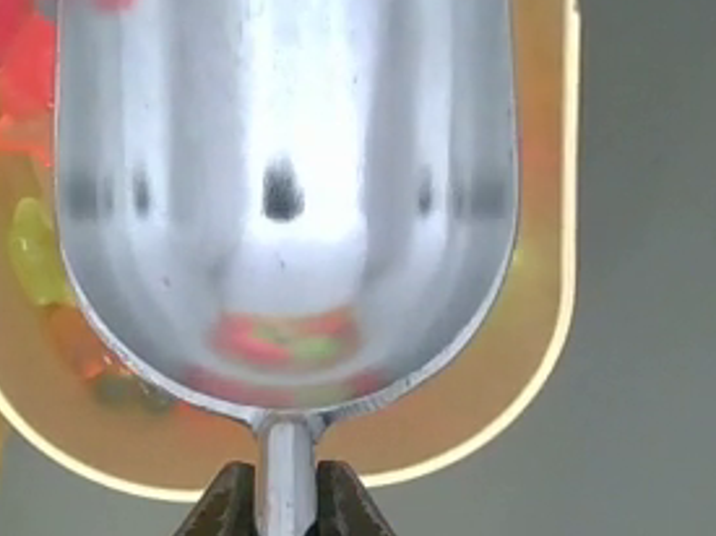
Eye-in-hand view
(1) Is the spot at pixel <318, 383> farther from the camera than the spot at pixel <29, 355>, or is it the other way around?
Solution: The spot at pixel <29, 355>
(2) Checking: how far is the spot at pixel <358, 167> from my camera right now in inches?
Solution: 4.3 inches
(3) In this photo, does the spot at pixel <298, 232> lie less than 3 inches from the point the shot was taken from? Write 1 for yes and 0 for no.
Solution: 0
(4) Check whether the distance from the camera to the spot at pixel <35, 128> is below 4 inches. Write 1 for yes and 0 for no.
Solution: 0
